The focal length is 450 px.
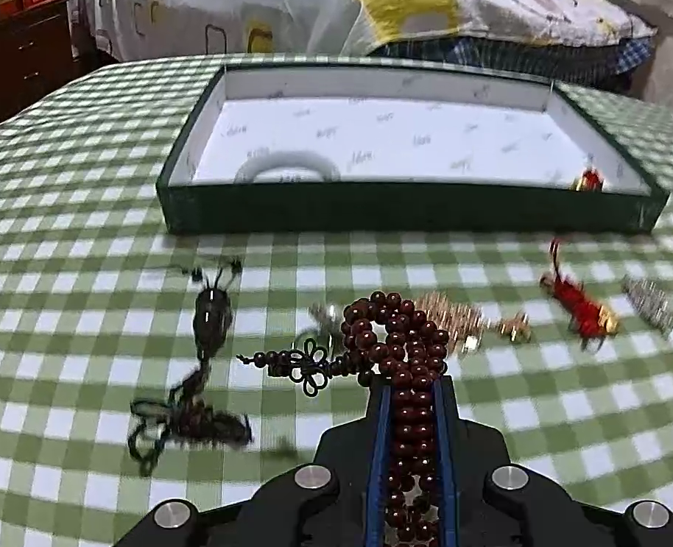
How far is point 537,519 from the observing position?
6.2 cm

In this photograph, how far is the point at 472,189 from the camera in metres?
0.242

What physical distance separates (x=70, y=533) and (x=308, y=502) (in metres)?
0.130

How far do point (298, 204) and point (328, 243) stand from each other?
2.8 cm

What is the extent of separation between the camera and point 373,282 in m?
0.232

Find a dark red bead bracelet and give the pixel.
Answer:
[395, 330]

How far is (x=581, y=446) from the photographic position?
161 millimetres

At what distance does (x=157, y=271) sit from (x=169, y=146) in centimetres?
14.8

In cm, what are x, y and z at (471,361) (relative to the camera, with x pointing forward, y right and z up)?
(19.6, 6.0, -4.0)

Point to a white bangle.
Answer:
(285, 160)

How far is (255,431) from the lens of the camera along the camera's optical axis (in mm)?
171

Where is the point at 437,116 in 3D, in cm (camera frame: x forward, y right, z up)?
(38.4, 8.8, 14.2)

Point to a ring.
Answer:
[325,319]

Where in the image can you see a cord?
[211, 319]

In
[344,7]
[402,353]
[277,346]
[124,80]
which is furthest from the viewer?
[344,7]

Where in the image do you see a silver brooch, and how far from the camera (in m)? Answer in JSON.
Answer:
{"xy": [653, 301], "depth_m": 0.220}

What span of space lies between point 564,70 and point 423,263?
1089 millimetres

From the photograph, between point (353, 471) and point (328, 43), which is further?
point (328, 43)

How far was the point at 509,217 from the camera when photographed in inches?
10.16

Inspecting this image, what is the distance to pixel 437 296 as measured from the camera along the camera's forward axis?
0.735 feet

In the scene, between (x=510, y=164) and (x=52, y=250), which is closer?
(x=52, y=250)

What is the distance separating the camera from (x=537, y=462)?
0.158m

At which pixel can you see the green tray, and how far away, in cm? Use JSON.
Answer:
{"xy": [414, 209], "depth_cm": 25.1}
